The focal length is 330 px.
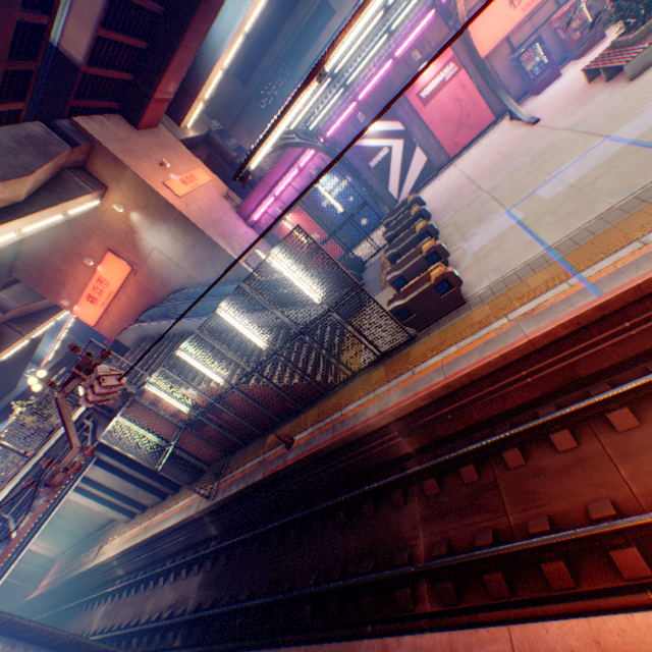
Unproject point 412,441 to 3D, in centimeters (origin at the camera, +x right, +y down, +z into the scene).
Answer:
(236, 317, 895)

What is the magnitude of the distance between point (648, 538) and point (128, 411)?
16415mm

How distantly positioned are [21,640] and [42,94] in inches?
805

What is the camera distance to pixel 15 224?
12.9m

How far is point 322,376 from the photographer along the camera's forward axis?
445 inches

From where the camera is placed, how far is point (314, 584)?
8.45 m

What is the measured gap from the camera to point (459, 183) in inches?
613

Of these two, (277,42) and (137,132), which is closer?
(137,132)

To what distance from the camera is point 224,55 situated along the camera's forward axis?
68.3ft

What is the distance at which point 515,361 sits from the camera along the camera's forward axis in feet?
24.2

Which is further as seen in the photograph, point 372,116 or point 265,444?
point 372,116

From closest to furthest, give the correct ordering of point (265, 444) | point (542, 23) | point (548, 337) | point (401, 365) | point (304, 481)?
point (548, 337) → point (401, 365) → point (304, 481) → point (265, 444) → point (542, 23)

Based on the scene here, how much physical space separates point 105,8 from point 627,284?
20.1 m

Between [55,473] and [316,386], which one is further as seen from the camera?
[316,386]

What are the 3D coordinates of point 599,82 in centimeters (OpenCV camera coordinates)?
(999, -891, 1191)

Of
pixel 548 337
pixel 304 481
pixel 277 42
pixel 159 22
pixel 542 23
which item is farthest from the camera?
pixel 277 42

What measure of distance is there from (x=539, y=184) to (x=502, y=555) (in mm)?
10459

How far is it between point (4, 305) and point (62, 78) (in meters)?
15.7

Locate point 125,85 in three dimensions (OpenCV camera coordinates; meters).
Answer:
(-10.75, -12.93, 17.50)

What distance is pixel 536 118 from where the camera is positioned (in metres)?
13.6

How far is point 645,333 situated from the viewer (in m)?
6.30

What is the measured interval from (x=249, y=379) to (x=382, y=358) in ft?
17.8

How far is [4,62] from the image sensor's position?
9625 millimetres
